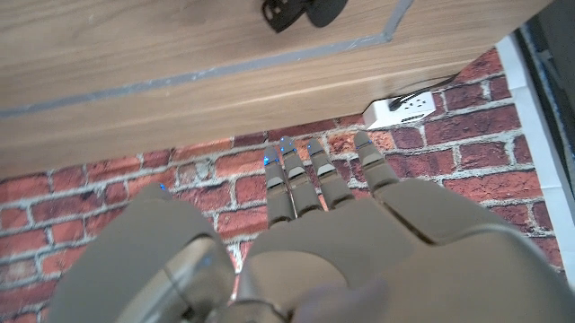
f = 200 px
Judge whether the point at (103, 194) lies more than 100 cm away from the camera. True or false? False
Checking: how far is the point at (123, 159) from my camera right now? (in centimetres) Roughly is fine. About 58 cm
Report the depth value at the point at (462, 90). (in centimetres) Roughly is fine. About 50 cm
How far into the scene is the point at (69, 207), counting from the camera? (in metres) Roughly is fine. About 0.59 m
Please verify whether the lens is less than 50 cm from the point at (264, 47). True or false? True
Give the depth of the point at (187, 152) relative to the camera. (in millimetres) About 541 mm
